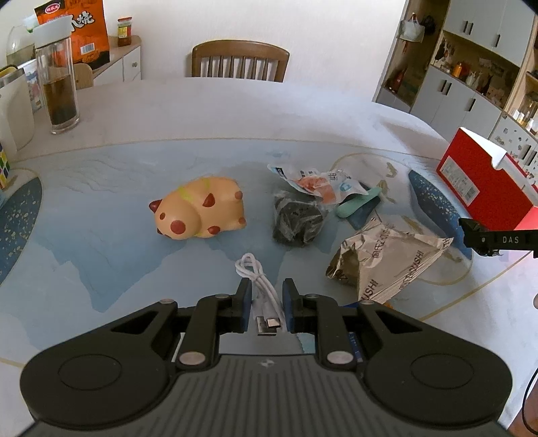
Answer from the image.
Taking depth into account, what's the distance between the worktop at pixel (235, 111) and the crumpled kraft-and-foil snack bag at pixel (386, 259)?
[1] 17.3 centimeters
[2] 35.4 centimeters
[2]
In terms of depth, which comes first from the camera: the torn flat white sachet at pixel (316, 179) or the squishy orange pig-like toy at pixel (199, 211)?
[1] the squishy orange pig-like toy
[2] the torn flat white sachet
[1]
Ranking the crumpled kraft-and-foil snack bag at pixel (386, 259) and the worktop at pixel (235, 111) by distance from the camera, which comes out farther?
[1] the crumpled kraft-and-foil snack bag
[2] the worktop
[2]
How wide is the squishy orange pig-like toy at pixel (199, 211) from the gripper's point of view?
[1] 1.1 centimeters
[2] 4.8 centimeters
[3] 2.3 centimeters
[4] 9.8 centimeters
[2]
